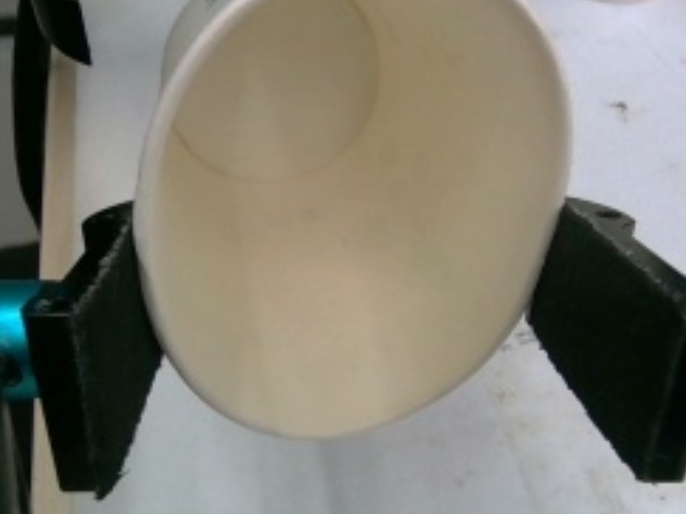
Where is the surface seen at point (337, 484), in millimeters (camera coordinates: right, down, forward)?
(-2, 72, 192)

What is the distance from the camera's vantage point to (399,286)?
0.13 metres

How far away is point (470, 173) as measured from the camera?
121mm

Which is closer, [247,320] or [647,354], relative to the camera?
[647,354]

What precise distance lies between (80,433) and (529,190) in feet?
0.26

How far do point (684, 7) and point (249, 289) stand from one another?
352 mm

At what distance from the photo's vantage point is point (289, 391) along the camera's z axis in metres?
0.11

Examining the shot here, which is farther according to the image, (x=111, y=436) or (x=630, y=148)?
(x=630, y=148)

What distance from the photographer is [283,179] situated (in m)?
0.15

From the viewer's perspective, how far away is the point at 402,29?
11.9 centimetres

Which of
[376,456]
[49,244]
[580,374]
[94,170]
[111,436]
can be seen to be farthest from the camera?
[94,170]

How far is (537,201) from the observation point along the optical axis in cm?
10.6

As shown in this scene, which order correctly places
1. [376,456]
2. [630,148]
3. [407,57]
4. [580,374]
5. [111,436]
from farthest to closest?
[630,148] > [376,456] > [407,57] > [580,374] > [111,436]

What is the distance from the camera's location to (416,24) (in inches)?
4.31

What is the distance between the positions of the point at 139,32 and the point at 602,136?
9.45 inches

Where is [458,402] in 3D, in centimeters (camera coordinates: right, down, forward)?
(3.9, 5.0, 21.1)

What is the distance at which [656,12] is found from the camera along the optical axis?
35.8 cm

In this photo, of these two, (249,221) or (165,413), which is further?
(165,413)

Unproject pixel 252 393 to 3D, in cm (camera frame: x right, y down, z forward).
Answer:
(-1.5, 2.3, 10.0)

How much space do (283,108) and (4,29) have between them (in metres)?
1.50

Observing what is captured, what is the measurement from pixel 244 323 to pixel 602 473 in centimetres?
14.6

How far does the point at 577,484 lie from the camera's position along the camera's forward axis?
0.648ft

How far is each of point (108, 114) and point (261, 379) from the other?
0.738ft
